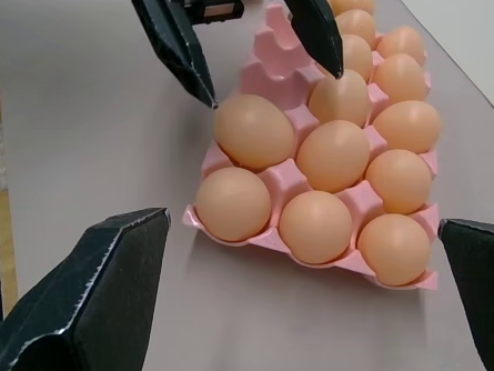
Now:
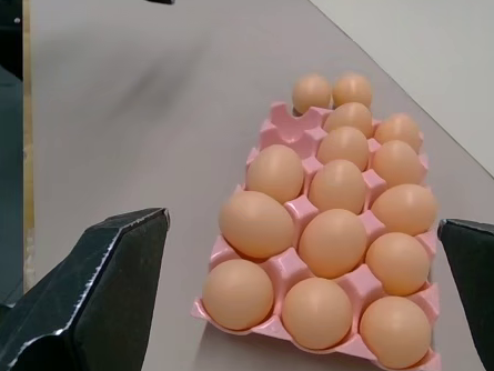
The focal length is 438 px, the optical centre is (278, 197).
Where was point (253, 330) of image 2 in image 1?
[249, 241]
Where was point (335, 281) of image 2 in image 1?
[336, 195]
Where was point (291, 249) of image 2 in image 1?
[290, 160]
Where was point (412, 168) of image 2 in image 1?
[416, 84]
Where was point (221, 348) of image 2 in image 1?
[213, 259]
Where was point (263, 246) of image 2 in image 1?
[261, 155]
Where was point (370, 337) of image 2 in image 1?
[369, 253]
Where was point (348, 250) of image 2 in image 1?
[349, 164]
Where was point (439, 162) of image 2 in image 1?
[439, 83]
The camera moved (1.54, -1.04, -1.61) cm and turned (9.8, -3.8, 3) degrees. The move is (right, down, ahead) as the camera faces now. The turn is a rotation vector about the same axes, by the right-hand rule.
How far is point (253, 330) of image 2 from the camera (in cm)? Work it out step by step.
Same point in image 1: (249, 241)
Lens distortion: small
Corrected for the turn = (249, 241) rotated by (-9.8, 3.8, -3) degrees = (282, 319)
Parallax in x = 282 − 253 = 29 px
Pixels from centre = 282 − 278 = 4 px
Depth = (focal length × move right − pixels from centre × move ahead) ÷ parallax = (438 × 1.54 − 4 × (-1.61)) ÷ 29 = (674.52 − (-6.44)) ÷ 29 = 680.96 ÷ 29 = 23.5 cm
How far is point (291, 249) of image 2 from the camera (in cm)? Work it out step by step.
Same point in image 1: (290, 160)
Lens distortion: small
Corrected for the turn = (290, 160) rotated by (-9.8, 3.8, -3) degrees = (319, 234)
Parallax in x = 319 − 291 = 28 px
Pixels from centre = 319 − 278 = 41 px
Depth = (focal length × move right − pixels from centre × move ahead) ÷ parallax = (438 × 1.54 − 41 × (-1.61)) ÷ 28 = (674.52 − (-66.01)) ÷ 28 = 740.53 ÷ 28 = 26.4 cm
